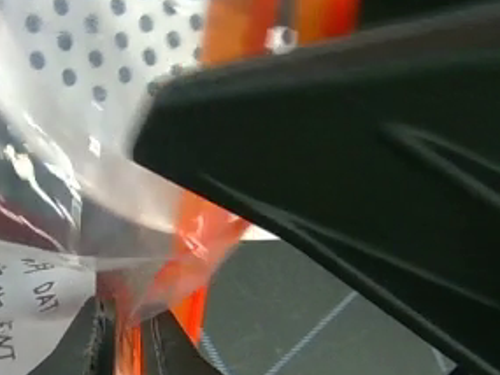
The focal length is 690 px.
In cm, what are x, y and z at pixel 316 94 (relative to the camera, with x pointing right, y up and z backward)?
(0.8, 1.2, -9.0)

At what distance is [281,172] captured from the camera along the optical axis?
0.100 m

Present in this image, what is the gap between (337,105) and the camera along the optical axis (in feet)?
0.299

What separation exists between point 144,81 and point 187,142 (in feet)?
0.490

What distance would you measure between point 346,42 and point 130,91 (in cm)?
15.3

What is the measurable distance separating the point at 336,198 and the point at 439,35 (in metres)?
0.026

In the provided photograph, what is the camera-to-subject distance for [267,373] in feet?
0.933

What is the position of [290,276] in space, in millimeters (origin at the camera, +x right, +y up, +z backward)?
(16, -37, -292)

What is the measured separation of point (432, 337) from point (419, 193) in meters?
0.025

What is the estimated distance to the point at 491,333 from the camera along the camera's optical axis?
0.111m

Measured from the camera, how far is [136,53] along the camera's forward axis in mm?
242

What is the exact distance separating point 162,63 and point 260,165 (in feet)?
0.510

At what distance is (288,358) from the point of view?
0.291 metres

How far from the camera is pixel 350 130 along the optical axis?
9.3 cm

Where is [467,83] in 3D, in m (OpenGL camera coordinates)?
(0.025, 0.012, -0.086)

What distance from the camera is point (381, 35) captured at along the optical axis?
0.094 metres

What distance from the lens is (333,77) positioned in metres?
0.089

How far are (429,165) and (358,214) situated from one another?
13 mm
